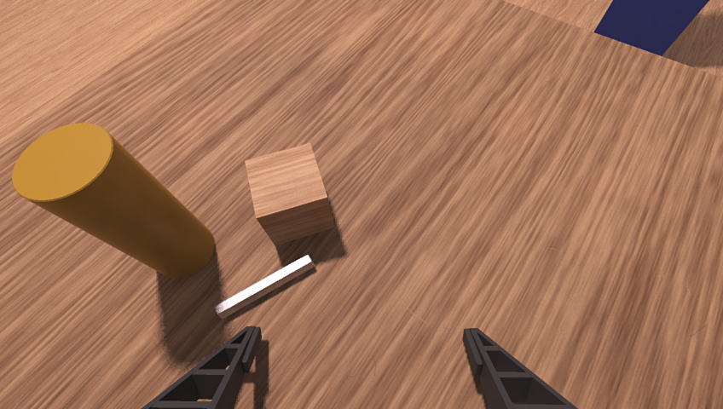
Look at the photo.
Where along the depth axis is the cylinder at pixel [112, 198], counting from the camera?
a. 52.9 cm
b. 24.3 cm
c. 11.1 cm
c
Where along the depth axis is the block at pixel [289, 194], counting from the camera?
a. 7.2 cm
b. 10.5 cm
c. 15.2 cm
c
Where along the depth axis is the point at [529, 71], counting from the camera?
a. 22.7 cm
b. 40.0 cm
c. 70.4 cm
a
Where along the depth axis is the point at [23, 119], counting from the camera?
a. 109.1 cm
b. 68.8 cm
a
